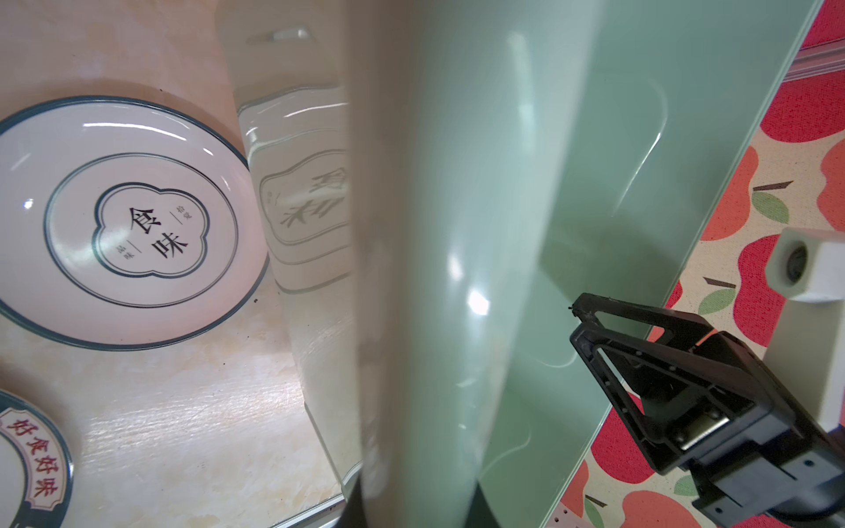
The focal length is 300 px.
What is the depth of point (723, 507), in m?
0.14
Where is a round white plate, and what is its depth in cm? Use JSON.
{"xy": [133, 255], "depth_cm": 23.5}
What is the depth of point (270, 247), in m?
0.30
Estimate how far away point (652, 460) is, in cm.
16.0
